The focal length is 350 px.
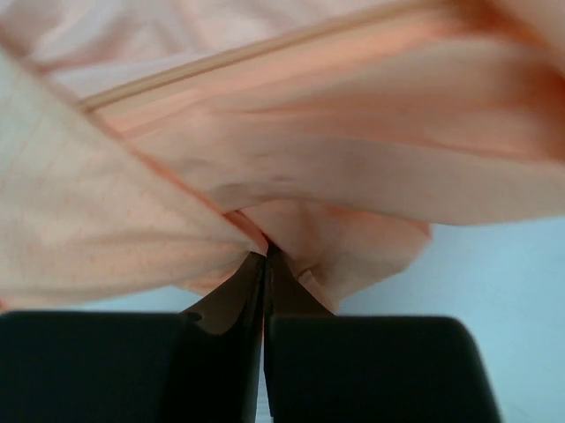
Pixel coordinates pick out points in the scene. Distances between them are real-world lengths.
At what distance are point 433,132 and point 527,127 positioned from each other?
3.2cm

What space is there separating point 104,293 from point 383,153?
13.4cm

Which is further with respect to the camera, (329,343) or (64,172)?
(64,172)

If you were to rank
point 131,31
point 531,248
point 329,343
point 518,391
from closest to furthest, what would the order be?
point 329,343
point 131,31
point 531,248
point 518,391

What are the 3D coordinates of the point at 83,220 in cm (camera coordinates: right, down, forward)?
(-8.3, 0.2, 14.3)

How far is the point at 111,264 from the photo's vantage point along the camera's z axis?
149 mm

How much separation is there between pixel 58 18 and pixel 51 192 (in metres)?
0.065

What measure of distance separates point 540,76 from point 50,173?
7.23 inches

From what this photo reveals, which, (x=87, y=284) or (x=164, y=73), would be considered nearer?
(x=164, y=73)

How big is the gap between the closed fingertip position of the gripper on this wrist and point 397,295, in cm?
5.9

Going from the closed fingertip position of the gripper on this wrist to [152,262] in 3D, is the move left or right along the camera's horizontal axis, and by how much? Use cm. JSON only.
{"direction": "left", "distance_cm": 4.9}

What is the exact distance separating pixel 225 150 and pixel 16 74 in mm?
81

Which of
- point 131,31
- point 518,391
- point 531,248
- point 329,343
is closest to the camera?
point 329,343

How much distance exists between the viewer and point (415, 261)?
0.144 meters

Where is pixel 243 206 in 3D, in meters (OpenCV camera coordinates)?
(-0.016, -0.004, 0.137)

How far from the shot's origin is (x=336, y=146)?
0.127 meters

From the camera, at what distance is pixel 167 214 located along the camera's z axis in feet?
0.453

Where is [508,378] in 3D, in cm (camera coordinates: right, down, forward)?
(11.2, 8.0, 16.9)

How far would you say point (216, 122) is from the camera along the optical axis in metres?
0.126

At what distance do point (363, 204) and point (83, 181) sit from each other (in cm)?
11.2

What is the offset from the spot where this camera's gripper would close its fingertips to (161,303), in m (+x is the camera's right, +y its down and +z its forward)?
(-0.050, 0.024, 0.010)

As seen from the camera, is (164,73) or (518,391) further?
(518,391)

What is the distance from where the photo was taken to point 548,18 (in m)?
0.105

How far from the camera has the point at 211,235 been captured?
0.452ft

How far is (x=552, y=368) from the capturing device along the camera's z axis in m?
0.166

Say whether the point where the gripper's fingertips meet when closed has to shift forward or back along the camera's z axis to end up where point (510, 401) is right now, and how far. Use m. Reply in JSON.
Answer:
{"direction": "forward", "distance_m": 0.026}

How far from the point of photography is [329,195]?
13.2cm
